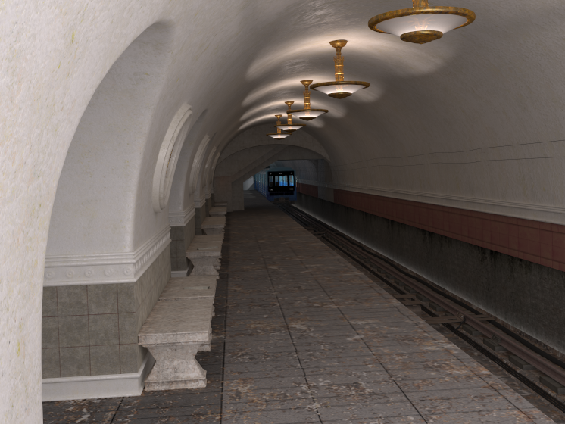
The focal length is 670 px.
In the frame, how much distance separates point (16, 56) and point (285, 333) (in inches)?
239

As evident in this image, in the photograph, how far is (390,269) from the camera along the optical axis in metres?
17.8

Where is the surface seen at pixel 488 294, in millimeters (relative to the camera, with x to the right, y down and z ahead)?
(3955, 1579, 12901)

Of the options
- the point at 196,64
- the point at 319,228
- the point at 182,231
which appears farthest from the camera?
the point at 319,228

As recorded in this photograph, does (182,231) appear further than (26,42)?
Yes

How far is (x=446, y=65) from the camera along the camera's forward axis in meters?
10.8

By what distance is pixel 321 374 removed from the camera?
6216mm

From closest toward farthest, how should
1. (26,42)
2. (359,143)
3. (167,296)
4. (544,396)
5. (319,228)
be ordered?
(26,42) < (167,296) < (544,396) < (359,143) < (319,228)

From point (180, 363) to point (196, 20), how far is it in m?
2.97

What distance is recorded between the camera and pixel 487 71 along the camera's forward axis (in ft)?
32.3

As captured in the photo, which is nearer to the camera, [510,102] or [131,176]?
[131,176]

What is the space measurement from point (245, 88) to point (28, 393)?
10.7 meters

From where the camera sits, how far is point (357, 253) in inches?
880

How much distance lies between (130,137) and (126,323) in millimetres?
1593

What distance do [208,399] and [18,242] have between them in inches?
133

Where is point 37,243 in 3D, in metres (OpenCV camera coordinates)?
(-1.04, 0.13, 2.89)

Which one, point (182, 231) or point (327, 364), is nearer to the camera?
point (327, 364)

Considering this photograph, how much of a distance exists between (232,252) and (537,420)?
11313 millimetres

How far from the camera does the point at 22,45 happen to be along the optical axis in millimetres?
2121

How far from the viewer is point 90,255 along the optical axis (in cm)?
573

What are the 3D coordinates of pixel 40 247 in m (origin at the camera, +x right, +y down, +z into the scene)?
(-1.05, 0.16, 2.95)

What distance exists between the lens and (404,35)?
20.5ft

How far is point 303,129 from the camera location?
2970 cm
